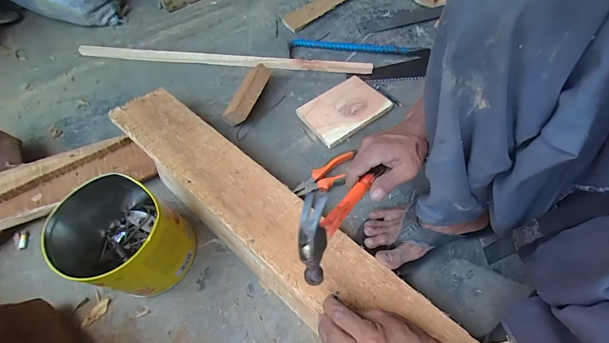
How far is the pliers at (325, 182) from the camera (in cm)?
60.1
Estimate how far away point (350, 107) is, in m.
0.676
